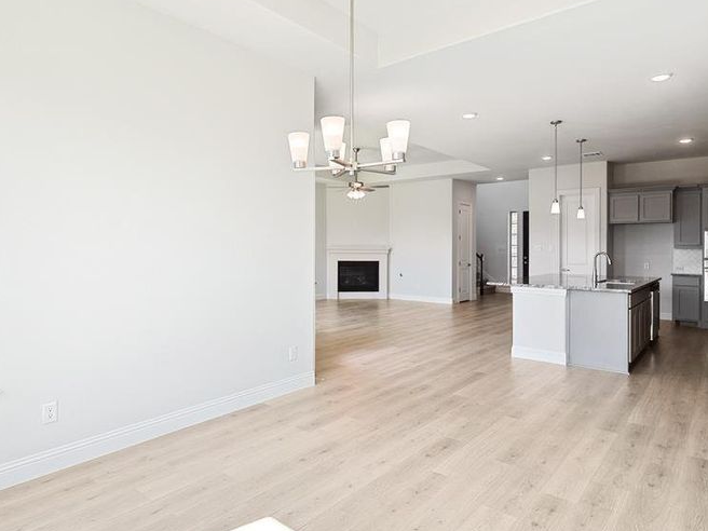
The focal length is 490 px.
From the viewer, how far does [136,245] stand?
3.05 meters

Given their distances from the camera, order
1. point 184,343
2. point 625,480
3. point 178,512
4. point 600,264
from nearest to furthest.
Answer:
point 178,512, point 625,480, point 184,343, point 600,264

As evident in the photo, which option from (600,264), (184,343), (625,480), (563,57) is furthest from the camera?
(600,264)

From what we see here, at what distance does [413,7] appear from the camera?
3666 mm

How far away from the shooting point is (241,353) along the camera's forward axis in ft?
12.4

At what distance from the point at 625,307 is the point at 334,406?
319 cm

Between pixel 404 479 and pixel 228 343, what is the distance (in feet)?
5.49

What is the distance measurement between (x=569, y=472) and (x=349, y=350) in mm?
3403

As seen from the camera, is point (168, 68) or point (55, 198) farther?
point (168, 68)

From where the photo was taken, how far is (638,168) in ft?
29.6

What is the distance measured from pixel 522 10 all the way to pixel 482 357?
3.62 m

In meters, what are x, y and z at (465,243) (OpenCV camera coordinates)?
(2.53, -0.51, 11.31)

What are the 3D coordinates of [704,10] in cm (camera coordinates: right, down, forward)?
(225, -164, 326)

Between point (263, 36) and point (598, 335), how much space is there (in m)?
4.36

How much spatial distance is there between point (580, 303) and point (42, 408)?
4987 mm

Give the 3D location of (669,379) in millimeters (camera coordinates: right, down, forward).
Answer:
(3015, 1091, 4867)

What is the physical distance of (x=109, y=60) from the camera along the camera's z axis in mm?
2867

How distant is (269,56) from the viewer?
12.7 feet

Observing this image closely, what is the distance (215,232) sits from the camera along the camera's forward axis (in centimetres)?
356

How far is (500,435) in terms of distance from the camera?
3.36 metres

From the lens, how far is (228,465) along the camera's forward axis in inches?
111

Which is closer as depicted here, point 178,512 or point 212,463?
point 178,512

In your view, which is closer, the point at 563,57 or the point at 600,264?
the point at 563,57
